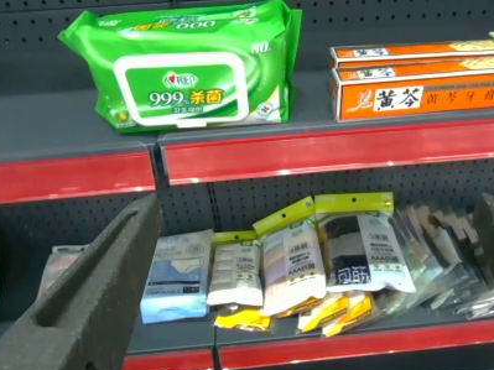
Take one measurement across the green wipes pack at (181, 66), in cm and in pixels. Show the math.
True size ≈ 18.4 cm
Edges: (91, 72), (294, 60)
Size in the image = √((294 − 91)² + (72 − 60)²) = 203 px
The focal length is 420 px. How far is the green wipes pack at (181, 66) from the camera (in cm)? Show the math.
Depth = focal length × true size ÷ size in the image = 420 × 18.4 ÷ 203 = 38.1 cm
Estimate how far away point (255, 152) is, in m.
0.418
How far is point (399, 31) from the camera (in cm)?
61.4
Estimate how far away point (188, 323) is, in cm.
74.6
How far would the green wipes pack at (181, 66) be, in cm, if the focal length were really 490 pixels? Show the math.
Depth = focal length × true size ÷ size in the image = 490 × 18.4 ÷ 203 = 44.4 cm
